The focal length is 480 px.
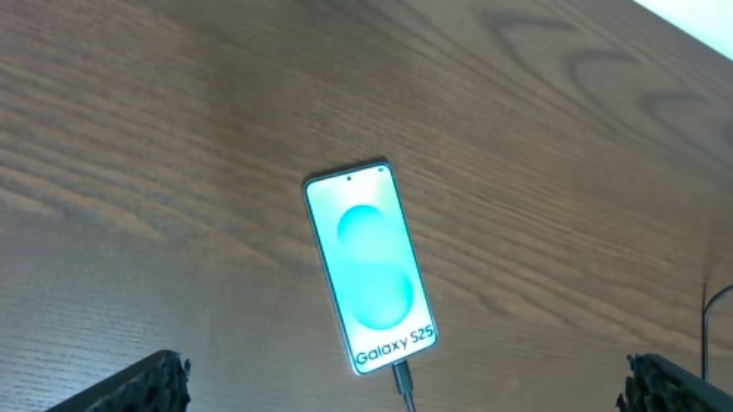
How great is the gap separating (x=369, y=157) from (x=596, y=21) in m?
0.290

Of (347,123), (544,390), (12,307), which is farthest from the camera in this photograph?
(544,390)

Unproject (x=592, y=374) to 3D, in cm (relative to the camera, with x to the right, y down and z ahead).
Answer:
(21.0, 15.7, 42.7)

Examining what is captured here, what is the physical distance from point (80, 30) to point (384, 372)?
12.10 inches

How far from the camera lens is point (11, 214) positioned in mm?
294

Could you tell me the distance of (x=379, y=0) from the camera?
1.269ft

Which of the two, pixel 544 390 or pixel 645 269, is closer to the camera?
pixel 544 390

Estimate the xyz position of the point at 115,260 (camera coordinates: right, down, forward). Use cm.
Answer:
(-15.5, 3.4, 30.9)

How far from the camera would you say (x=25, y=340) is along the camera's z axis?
0.953 feet

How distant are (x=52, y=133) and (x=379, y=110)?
0.708ft

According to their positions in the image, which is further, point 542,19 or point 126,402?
point 542,19

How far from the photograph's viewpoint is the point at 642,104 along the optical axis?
480mm

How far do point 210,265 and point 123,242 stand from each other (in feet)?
0.175

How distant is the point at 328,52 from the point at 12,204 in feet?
0.734

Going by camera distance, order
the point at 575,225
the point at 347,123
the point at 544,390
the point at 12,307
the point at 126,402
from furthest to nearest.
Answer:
the point at 575,225, the point at 544,390, the point at 347,123, the point at 12,307, the point at 126,402

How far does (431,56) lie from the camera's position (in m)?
0.398

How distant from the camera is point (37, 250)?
0.971ft

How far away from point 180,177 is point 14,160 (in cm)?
9.0

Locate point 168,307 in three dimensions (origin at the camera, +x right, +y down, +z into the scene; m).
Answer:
(-0.126, 0.065, 0.316)

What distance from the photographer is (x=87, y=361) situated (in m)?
0.299

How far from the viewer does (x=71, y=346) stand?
0.298 m

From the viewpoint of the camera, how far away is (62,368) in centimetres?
29.5

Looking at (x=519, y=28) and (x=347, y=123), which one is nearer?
(x=347, y=123)
